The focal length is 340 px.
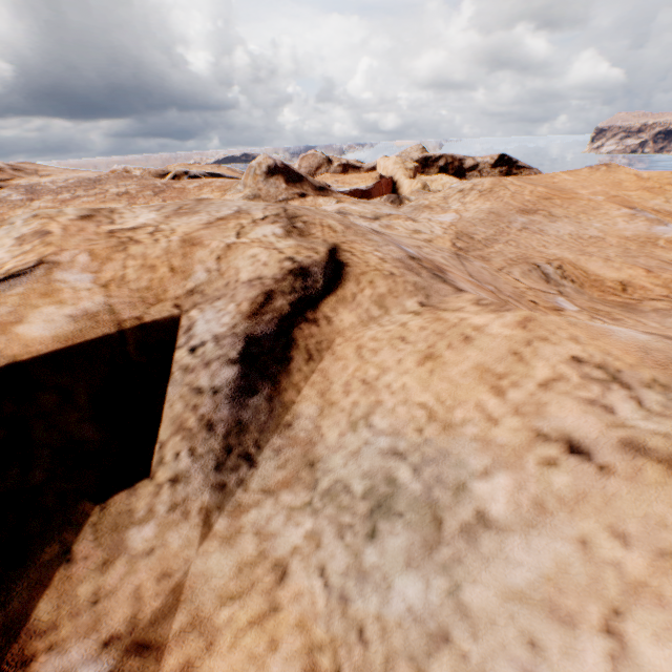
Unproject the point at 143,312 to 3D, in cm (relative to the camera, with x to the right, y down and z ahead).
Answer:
(-256, -31, 447)

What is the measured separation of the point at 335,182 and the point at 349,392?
132 ft

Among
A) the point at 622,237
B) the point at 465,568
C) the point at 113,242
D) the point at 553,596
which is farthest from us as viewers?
the point at 622,237

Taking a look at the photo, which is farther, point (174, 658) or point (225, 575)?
point (225, 575)

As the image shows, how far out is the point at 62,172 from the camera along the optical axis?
1656 inches

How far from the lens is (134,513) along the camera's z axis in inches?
131

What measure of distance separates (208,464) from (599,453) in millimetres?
3518

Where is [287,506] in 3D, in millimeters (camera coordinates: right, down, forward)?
(-493, 1724, 3395)

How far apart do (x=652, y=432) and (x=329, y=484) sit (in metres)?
2.73

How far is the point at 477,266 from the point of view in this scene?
26.0ft

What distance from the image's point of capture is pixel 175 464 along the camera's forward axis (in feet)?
11.9

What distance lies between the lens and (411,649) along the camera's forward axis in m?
2.35

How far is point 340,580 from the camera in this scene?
9.31 ft

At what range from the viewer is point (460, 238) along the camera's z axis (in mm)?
9906

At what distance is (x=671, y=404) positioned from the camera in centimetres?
275

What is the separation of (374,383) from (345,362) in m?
0.54

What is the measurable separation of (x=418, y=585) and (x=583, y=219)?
12358mm

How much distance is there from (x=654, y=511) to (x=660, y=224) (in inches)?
470

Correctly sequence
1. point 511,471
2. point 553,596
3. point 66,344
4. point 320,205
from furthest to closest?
point 320,205 > point 66,344 > point 511,471 > point 553,596

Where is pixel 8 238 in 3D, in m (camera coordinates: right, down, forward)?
(-5.48, -1.63, 5.62)

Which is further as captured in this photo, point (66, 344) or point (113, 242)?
point (113, 242)

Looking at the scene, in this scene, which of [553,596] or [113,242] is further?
[113,242]

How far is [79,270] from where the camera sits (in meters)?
4.83
